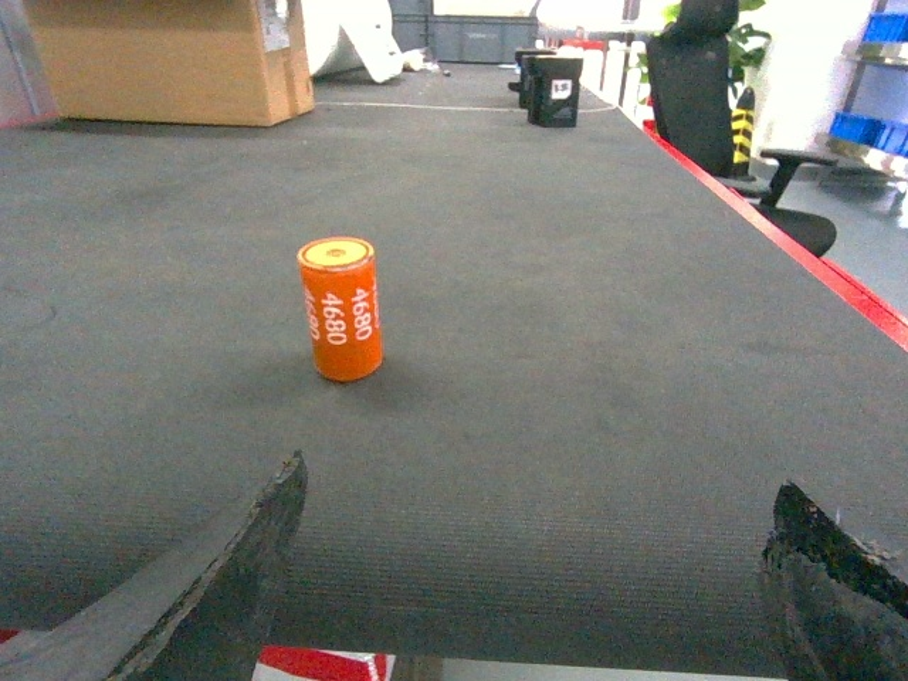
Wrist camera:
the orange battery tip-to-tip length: 4 inches
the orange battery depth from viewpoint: 13 inches
